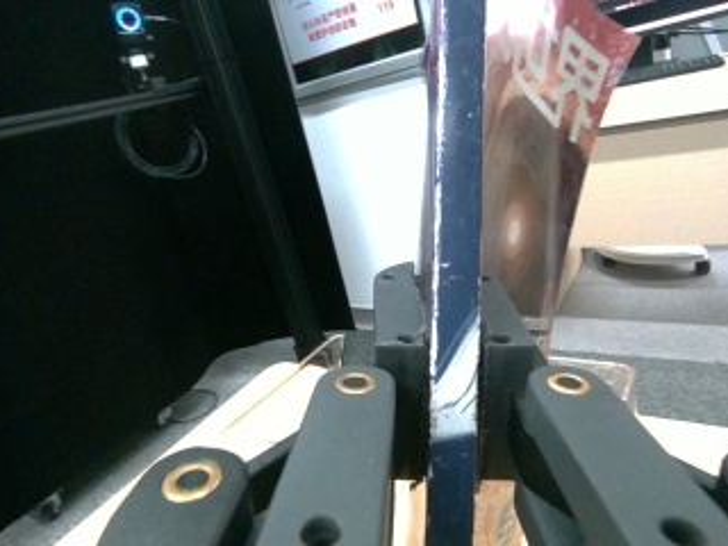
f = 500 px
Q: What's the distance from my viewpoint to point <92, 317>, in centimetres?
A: 142.4 centimetres.
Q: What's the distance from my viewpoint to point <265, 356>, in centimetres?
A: 183.3 centimetres.
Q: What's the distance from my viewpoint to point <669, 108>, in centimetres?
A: 114.7 centimetres.
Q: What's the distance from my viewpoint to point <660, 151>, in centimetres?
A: 120.1 centimetres.
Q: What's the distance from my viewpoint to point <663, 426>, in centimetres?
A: 41.6 centimetres.
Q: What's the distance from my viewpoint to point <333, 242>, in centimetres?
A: 178.9 centimetres.
